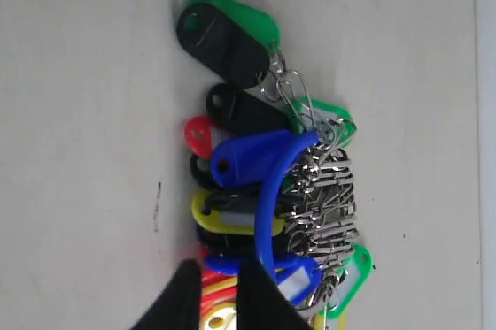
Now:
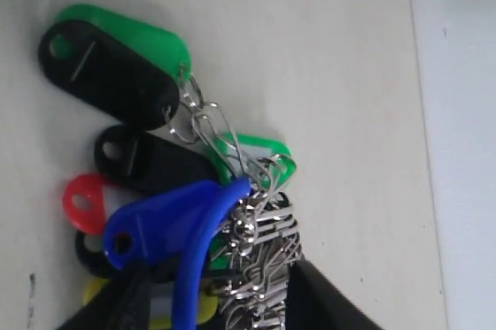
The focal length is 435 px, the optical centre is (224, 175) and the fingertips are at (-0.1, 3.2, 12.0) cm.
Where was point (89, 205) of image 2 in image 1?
[202, 138]
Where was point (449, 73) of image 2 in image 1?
out of view
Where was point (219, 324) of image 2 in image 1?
[283, 241]
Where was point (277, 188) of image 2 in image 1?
[338, 145]
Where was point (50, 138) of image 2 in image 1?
[178, 88]
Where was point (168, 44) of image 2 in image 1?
[264, 23]
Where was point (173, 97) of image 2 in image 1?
[264, 65]
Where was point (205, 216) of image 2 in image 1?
[282, 154]
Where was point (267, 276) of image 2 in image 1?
[324, 213]
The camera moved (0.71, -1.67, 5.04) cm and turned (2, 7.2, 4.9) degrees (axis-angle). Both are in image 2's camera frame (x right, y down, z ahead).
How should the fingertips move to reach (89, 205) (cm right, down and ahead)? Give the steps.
Same point in image 1: (202, 138)
Lens distortion: small
Without the rotation = (202, 138) rotated by (-2, -7.2, -4.9) degrees = (144, 157)
Parallax in x = 144 - 89 = 55 px
Pixels from centre = 144 - 224 = -80 px
Depth = (focal length * move right - pixels from centre * move ahead) / parallax = (435 * 0.71 - (-80) * 5.04) / 55 = (308.85 - (-403.2)) / 55 = 712.05 / 55 = 12.9 cm
Right of the camera = (x - centre x) * depth / focal length = (89 - 224) * 12.9 / 435 = -4.0 cm
Down from the camera = (y - centre y) * depth / focal length = (205 - 175) * 12.9 / 435 = 0.9 cm
Offset = (right, down, depth) - fingertips = (-4.0, 0.9, 12.9) - (-0.1, 3.2, 12.0) = (-3.9, -2.3, 0.9) cm
Is that point where the fingertips would close? no
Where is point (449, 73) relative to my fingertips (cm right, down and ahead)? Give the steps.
Same point in image 1: out of view, so can't triangulate
Depth by eye: about 25.1 cm
Right of the camera: about 12.8 cm
Down from the camera: about -5.8 cm
Offset = (right, down, depth) - fingertips = (12.8, -5.8, 25.1) - (-0.1, 3.2, 12.0) = (12.9, -9.0, 13.1) cm
Is that point where the fingertips would close? no
